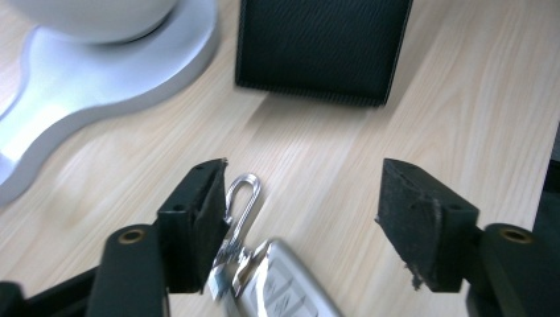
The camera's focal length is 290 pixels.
### What's the camera's distance to pixel [210, 91]?
about 223 millimetres

### What's the depth of pixel [322, 135] in this frame?
about 197 millimetres

### What depth would a depth sensor at the camera report for pixel [460, 119]?
about 193 millimetres

### As seen in the photo, which lies farther from the camera: pixel [278, 45] or pixel [114, 68]?
pixel [114, 68]

### what is distance of pixel [64, 221] to the camera
about 186 millimetres

### Where along the depth axis is pixel [542, 81], counting from the camera?
about 201 millimetres

### Could you work out the distance between pixel [322, 135] and pixel [114, 68]?
about 173 millimetres

